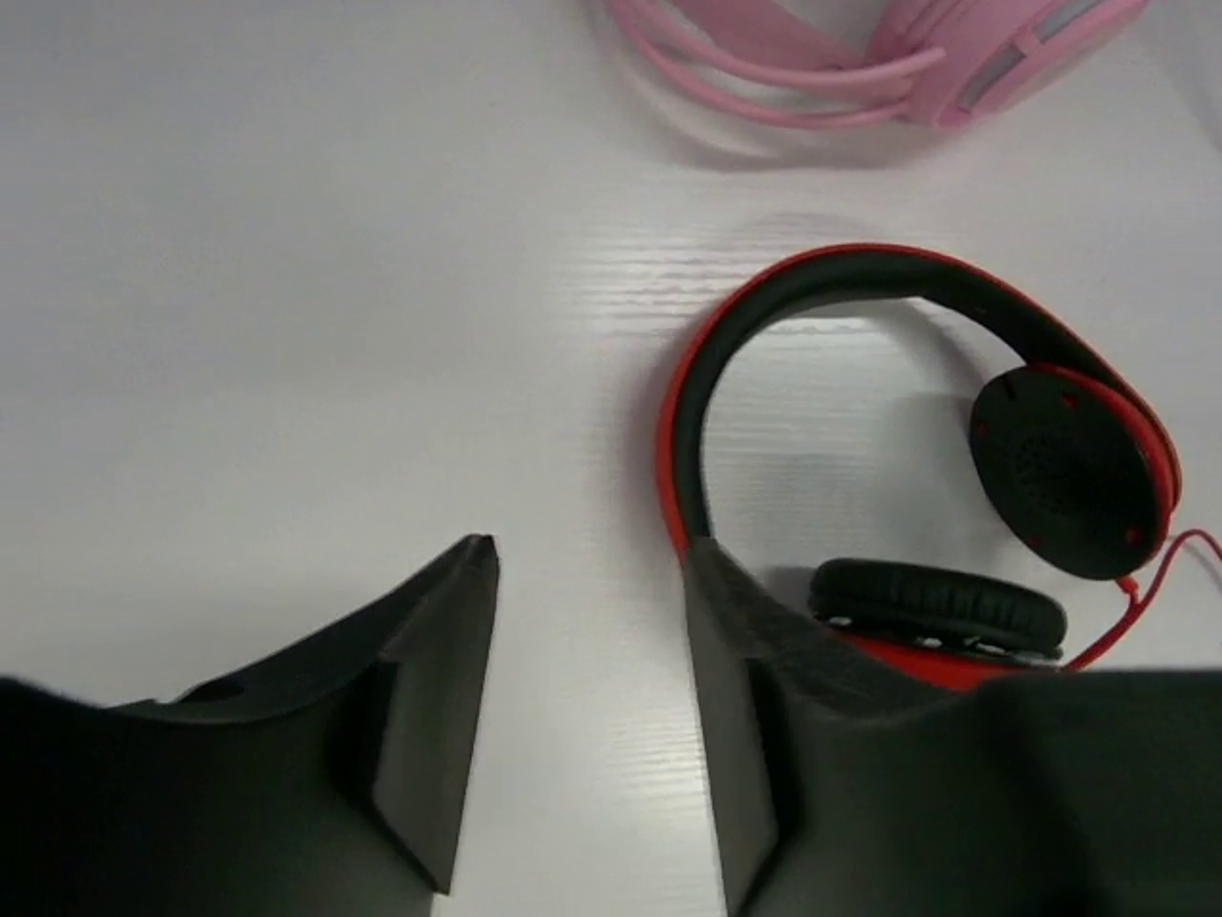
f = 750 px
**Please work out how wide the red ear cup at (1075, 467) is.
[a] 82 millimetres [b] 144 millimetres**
[a] 82 millimetres

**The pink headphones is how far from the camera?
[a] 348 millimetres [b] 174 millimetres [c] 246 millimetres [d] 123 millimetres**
[c] 246 millimetres

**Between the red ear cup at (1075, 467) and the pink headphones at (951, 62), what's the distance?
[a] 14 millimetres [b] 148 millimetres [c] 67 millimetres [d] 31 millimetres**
[b] 148 millimetres

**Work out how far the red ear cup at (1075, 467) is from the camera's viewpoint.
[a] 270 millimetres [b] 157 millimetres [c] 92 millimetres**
[a] 270 millimetres

